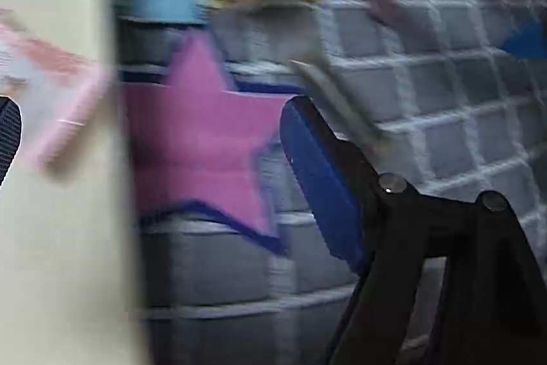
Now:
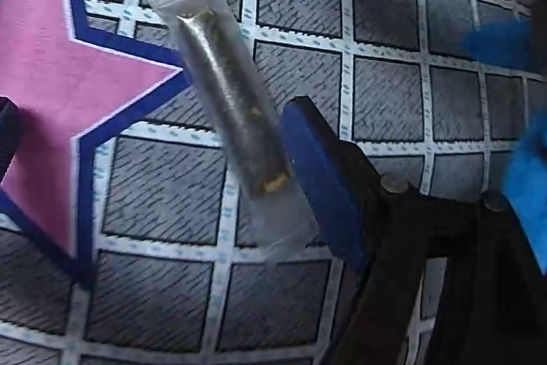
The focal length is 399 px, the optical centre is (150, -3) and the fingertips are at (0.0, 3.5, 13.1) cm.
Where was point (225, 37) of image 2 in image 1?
[329, 71]
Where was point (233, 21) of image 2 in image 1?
[329, 60]
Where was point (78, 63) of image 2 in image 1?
[238, 107]
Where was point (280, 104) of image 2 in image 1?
[370, 107]
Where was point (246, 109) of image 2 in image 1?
[356, 114]
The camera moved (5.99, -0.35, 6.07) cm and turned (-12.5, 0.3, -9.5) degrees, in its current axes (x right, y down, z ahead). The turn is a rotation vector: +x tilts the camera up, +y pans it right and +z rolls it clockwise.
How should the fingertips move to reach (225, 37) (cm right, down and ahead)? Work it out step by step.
Same point in image 1: (329, 71)
Lens distortion: too large to triangulate
Depth ≈ 12.4 cm
Right of the camera = (x - centre x) × depth / focal length = (225 - 150) × 12.4 / 399 = 2.3 cm
Down from the camera = (y - centre y) × depth / focal length = (37 - (-3)) × 12.4 / 399 = 1.2 cm
From the fingertips = (right, down, depth) - fingertips = (2.3, 1.2, 12.4) - (0.0, 3.5, 13.1) = (2.3, -2.3, -0.7) cm
Between the fingers? no
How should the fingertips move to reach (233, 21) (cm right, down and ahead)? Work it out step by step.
Same point in image 1: (329, 60)
Lens distortion: too large to triangulate
Depth ≈ 13.0 cm
Right of the camera = (x - centre x) × depth / focal length = (233 - 150) × 13.0 / 399 = 2.7 cm
Down from the camera = (y - centre y) × depth / focal length = (21 - (-3)) × 13.0 / 399 = 0.8 cm
From the fingertips = (right, down, depth) - fingertips = (2.7, 0.8, 13.0) - (0.0, 3.5, 13.1) = (2.7, -2.7, -0.1) cm
Between the fingers? no
